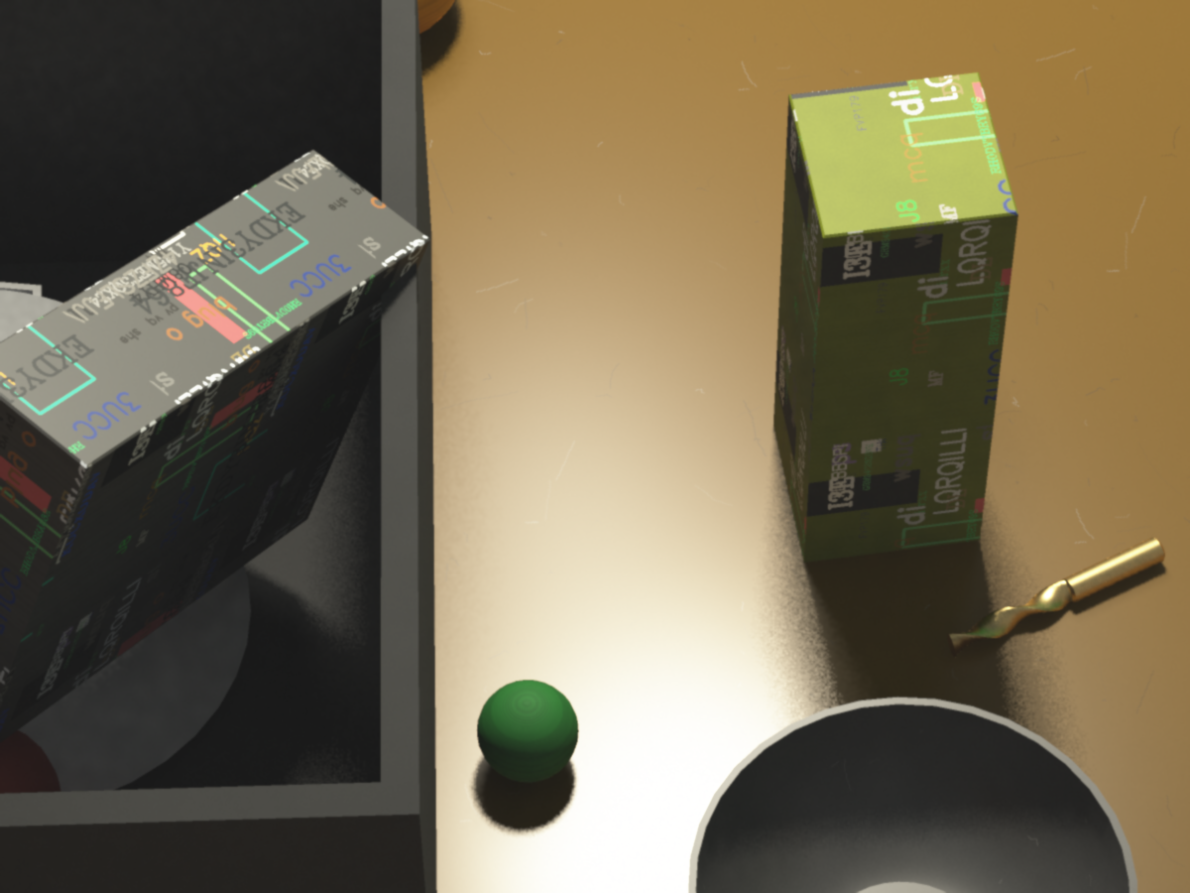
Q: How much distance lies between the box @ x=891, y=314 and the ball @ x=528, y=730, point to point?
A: They're about 21 cm apart.
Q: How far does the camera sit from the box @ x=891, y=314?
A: Approximately 152 cm.
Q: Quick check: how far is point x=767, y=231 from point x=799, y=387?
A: Just about 17 cm.
